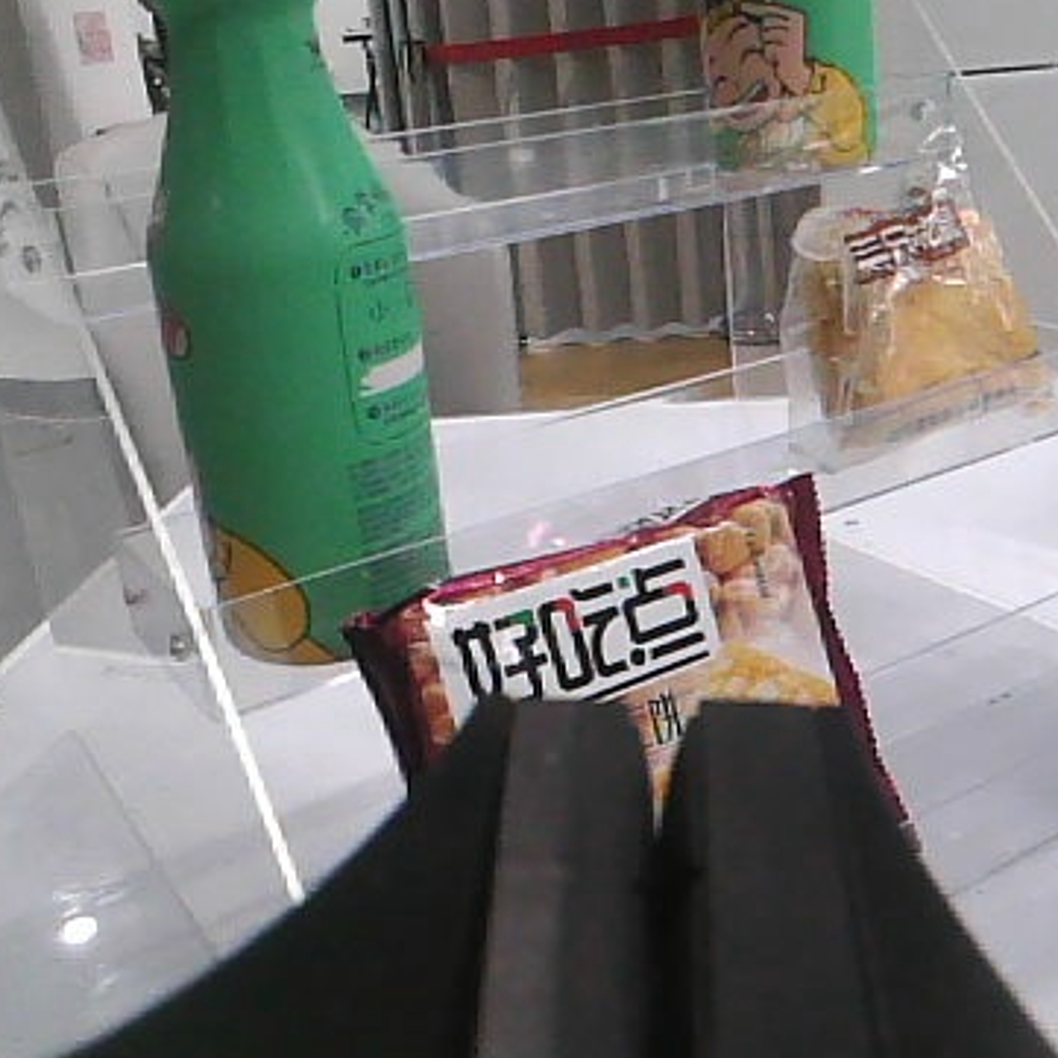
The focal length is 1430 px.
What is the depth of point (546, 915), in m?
0.09
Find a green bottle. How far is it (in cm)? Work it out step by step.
Pixel: (291, 279)
Edges: (151, 268), (399, 222)
Size in pixels = √((399 − 151)² + (268 − 222)²) = 252 px
Physical size ≈ 6.4 cm
Distance = focal length × physical size / size in pixels = 1430 × 6.4 / 252 = 36.3 cm
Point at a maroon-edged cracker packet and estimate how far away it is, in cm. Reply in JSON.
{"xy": [628, 646], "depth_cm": 37.9}
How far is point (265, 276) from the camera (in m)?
0.36
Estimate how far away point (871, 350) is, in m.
0.49
